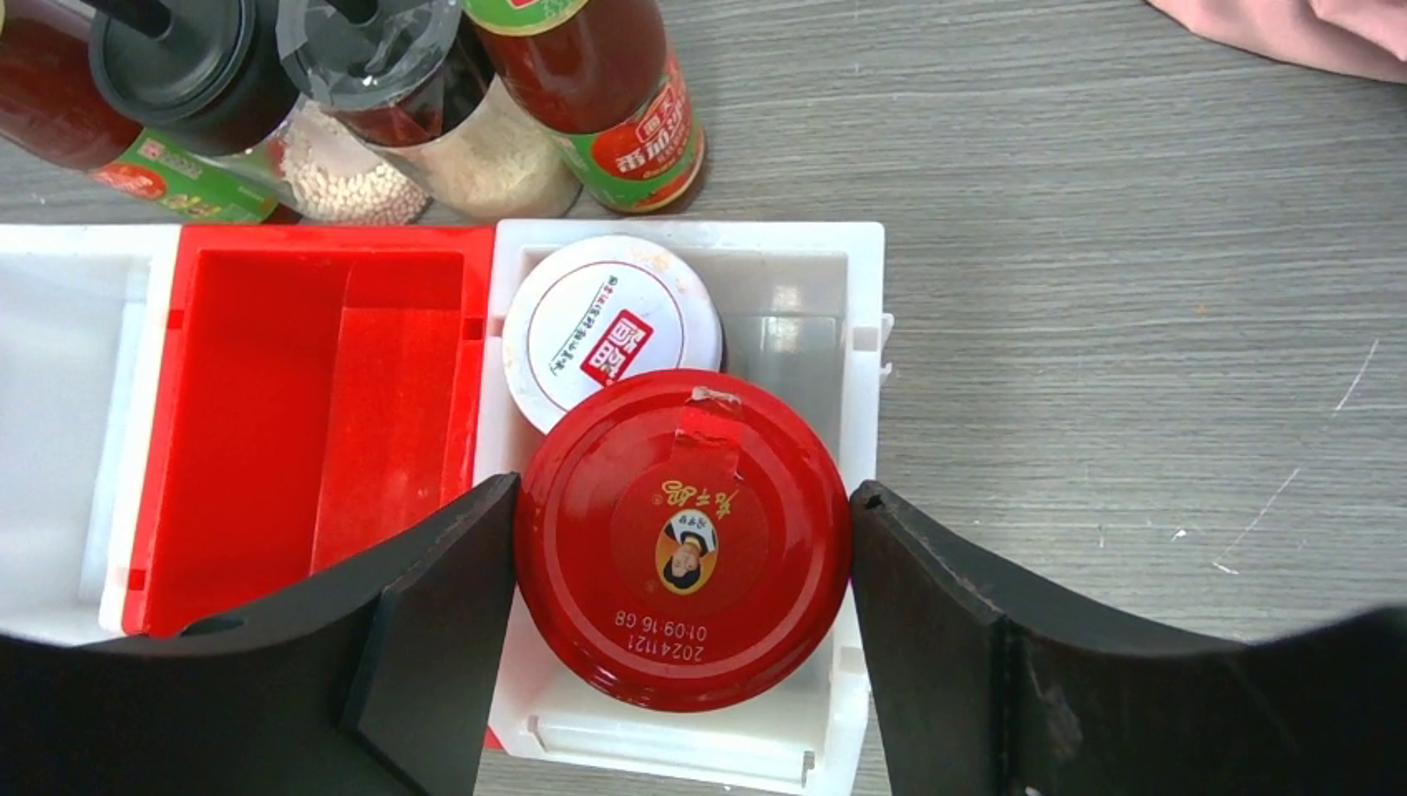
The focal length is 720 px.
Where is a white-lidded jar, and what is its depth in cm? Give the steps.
Location: (613, 315)
Edge pixels: (503, 357), (703, 286)
Span in pixels = √((703 - 503)² + (357 - 286)²) = 212 px
True span ≈ 5.9 cm
Depth = focal length · true span / span in pixels = 720 · 5.9 / 212 = 20.0 cm
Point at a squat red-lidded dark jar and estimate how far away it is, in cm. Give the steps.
Location: (681, 534)
Edge pixels: (683, 370), (683, 710)
Span in pixels = 710 - 370 = 340 px
True span ≈ 6.2 cm
Depth = focal length · true span / span in pixels = 720 · 6.2 / 340 = 13.1 cm
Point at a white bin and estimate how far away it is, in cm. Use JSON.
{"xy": [793, 274], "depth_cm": 22.3}
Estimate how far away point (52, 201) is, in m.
0.363
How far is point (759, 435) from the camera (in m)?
0.135
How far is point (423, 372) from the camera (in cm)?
30.9
